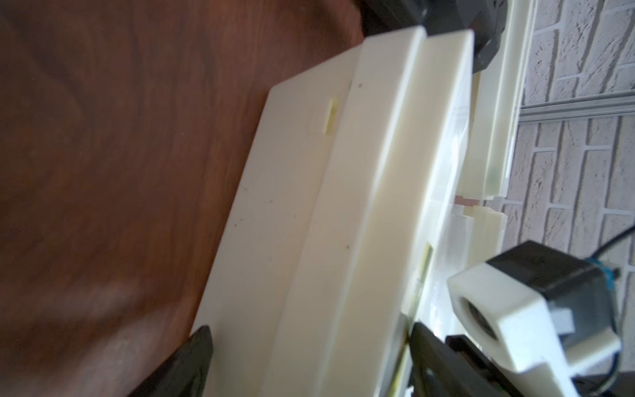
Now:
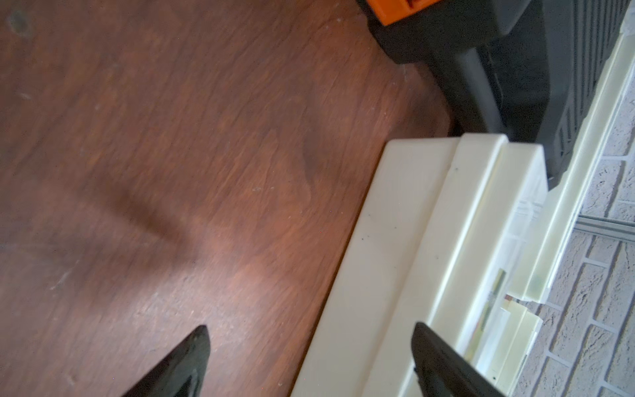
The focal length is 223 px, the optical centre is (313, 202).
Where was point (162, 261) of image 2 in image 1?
out of view
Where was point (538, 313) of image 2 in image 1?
[502, 211]
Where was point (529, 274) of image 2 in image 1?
[485, 168]
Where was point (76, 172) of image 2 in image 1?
out of view
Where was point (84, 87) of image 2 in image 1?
out of view
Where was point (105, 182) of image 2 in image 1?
out of view
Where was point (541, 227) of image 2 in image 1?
[488, 110]
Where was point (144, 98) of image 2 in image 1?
out of view
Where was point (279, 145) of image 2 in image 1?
out of view
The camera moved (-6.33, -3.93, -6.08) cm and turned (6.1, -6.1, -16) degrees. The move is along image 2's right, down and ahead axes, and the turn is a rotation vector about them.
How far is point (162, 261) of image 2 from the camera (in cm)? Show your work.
In image 1: out of view, so can't triangulate
Estimated depth: about 10.7 cm
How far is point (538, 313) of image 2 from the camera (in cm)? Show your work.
In image 1: (502, 211)
Lens distortion: small, but non-square pixels can throw off triangulation
Estimated depth: about 62.7 cm
